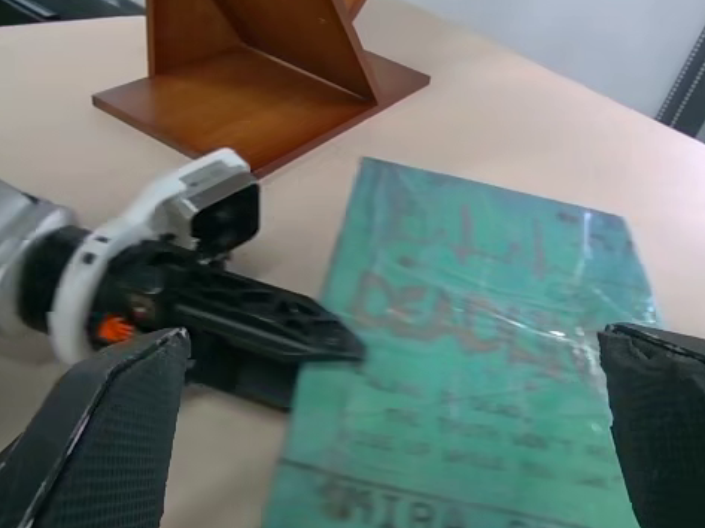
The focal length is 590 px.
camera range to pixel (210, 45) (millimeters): 544
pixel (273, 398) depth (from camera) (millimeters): 254
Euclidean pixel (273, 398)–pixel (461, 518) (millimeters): 99
